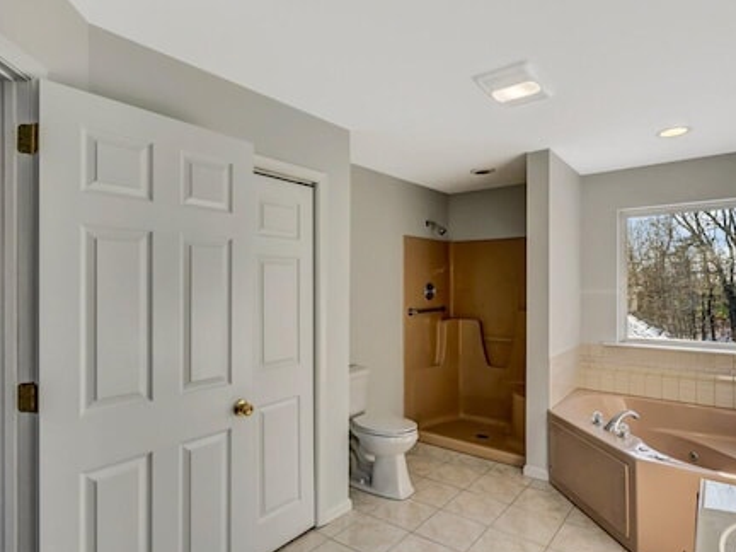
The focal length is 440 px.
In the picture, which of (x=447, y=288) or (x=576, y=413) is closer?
(x=576, y=413)

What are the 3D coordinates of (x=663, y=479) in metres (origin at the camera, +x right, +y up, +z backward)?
(1.48, -1.02, -2.19)

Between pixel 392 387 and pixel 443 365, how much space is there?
790 millimetres

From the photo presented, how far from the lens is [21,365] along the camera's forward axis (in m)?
1.36

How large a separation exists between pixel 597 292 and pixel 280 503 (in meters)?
2.90

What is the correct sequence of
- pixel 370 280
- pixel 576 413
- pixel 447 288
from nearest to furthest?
pixel 576 413
pixel 370 280
pixel 447 288

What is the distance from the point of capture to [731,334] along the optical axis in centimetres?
319

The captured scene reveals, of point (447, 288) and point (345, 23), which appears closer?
point (345, 23)

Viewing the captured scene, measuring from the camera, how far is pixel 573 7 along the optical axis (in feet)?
4.87

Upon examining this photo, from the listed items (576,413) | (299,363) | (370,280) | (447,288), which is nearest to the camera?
(299,363)

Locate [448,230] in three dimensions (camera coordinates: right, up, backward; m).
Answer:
(0.84, 0.46, -4.59)

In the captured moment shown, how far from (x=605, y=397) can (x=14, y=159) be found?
3.79 m

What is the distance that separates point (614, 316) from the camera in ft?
11.7

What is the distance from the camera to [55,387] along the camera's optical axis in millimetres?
1353

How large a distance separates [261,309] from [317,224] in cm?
59

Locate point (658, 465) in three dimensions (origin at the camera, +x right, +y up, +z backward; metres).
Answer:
(1.47, -0.96, -2.21)

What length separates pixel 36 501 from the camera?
136 centimetres

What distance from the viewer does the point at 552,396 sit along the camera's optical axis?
10.2 ft

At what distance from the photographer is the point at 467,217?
449 cm

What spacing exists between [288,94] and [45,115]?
1122 mm

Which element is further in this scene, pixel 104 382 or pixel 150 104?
pixel 150 104

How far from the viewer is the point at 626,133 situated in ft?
8.99

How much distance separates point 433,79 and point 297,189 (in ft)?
3.02
